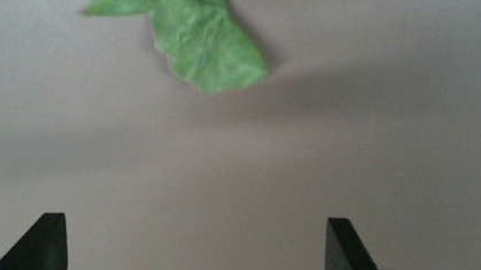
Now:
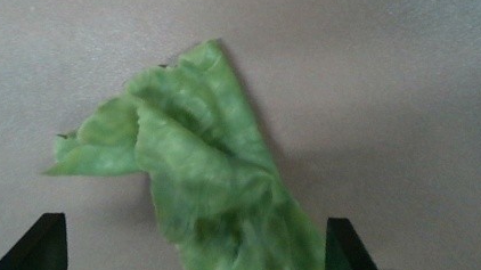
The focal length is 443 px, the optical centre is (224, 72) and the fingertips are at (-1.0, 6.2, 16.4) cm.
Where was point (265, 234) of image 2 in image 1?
[219, 41]
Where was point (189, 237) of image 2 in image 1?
[174, 48]
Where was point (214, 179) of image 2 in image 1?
[190, 10]
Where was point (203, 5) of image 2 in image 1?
out of view
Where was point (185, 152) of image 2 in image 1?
out of view
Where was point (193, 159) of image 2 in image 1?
out of view
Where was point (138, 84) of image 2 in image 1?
out of view
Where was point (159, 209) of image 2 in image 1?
[155, 32]
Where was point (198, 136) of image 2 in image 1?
out of view
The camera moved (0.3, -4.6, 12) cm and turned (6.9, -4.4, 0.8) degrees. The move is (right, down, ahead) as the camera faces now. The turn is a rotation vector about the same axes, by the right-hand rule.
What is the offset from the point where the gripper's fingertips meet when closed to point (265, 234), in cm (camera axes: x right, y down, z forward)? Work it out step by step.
Same point in image 1: (219, 41)
Lens distortion: small
With the camera's turn undone = (219, 41) rotated by (-6.9, 4.4, -0.8) degrees = (253, 94)
Disparity in y = 94 - 234 = -140 px
Pixels from centre = 94 - 72 = 22 px
Depth = (focal length · move down - pixels from centre · move ahead) / disparity = (443 · (-4.6) - 22 · 12) / (-140) = (-2037.8 - 264) / (-140) = -2301.8 / (-140) = 16.4 cm
Right of the camera = (x - centre x) · depth / focal length = (265 - 224) · 16.4 / 443 = 1.5 cm
Down from the camera = (y - centre y) · depth / focal length = (234 - 72) · 16.4 / 443 = 6.0 cm
From the fingertips = (right, down, depth) - fingertips = (1.5, 6.0, 16.4) - (-1.0, 6.2, 16.4) = (2.5, -0.2, 0.0) cm
Between the fingers? maybe
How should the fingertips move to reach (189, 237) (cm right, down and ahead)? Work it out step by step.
Same point in image 1: (174, 48)
Lens distortion: small
With the camera's turn undone = (174, 48) rotated by (-6.9, 4.4, -0.8) degrees = (208, 102)
Disparity in y = 102 - 237 = -135 px
Pixels from centre = 102 - 72 = 30 px
Depth = (focal length · move down - pixels from centre · move ahead) / disparity = (443 · (-4.6) - 30 · 12) / (-135) = (-2037.8 - 360) / (-135) = -2397.8 / (-135) = 17.8 cm
Right of the camera = (x - centre x) · depth / focal length = (189 - 224) · 17.8 / 443 = -1.4 cm
Down from the camera = (y - centre y) · depth / focal length = (237 - 72) · 17.8 / 443 = 6.6 cm
From the fingertips = (right, down, depth) - fingertips = (-1.4, 6.6, 17.8) - (-1.0, 6.2, 16.4) = (-0.4, 0.4, 1.4) cm
Between the fingers? maybe
